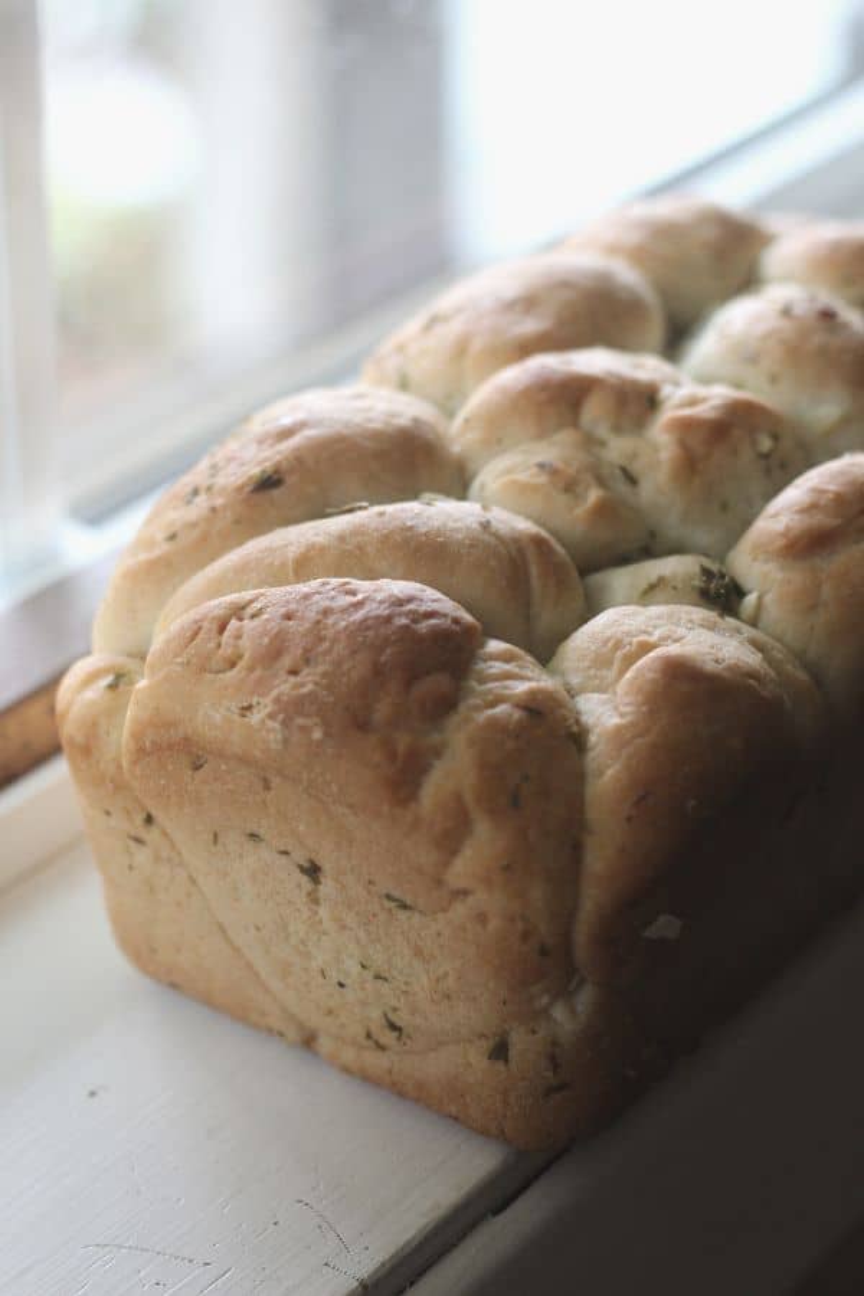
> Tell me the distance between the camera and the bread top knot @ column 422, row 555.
46.8 centimetres
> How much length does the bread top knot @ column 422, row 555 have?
7.5 centimetres
